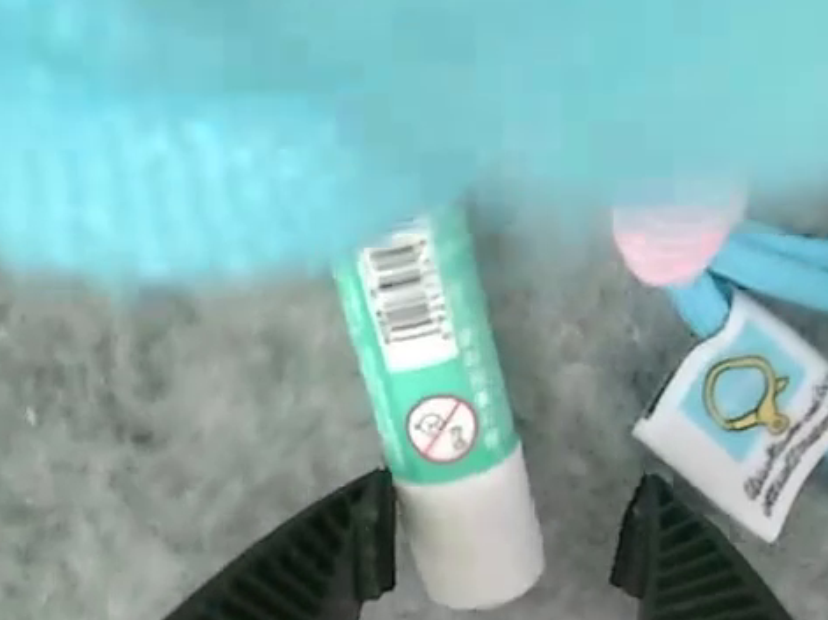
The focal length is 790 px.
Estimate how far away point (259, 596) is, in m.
0.099
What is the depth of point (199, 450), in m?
0.127
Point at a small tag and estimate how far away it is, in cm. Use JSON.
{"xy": [755, 408], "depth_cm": 12.6}
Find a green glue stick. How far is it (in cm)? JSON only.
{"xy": [415, 304], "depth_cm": 11.2}
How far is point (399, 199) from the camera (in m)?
0.111
